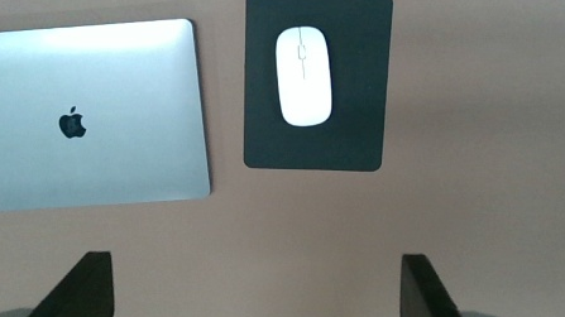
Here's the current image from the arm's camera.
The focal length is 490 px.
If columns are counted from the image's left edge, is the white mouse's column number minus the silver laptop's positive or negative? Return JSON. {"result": "positive"}
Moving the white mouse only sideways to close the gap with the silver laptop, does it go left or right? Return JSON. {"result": "left"}
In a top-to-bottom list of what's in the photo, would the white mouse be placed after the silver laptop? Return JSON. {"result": "no"}
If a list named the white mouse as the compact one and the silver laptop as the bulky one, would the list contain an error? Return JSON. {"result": "no"}
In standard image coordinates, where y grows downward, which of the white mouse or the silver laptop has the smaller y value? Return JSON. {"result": "the white mouse"}
